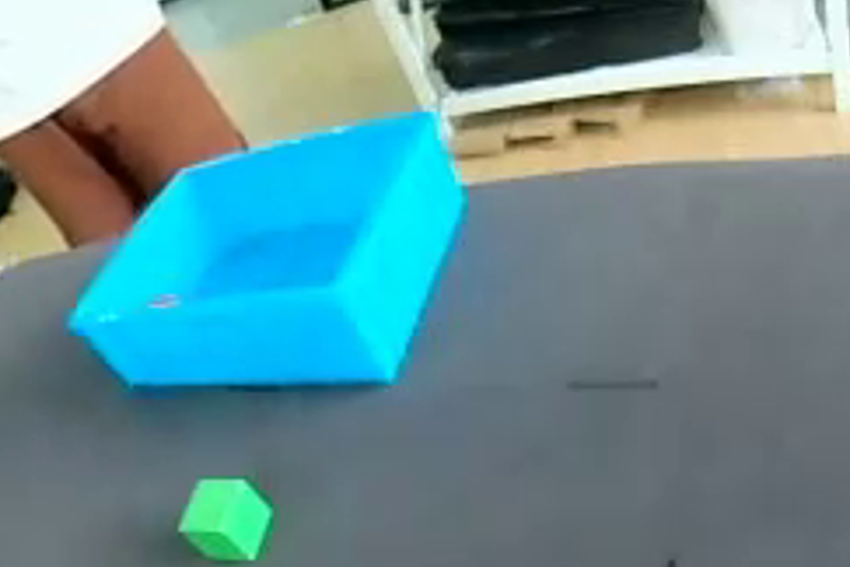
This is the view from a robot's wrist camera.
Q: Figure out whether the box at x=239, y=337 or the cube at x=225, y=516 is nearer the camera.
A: cube
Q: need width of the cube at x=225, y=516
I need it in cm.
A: 4.3
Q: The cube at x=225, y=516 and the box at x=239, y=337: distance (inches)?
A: 4.2
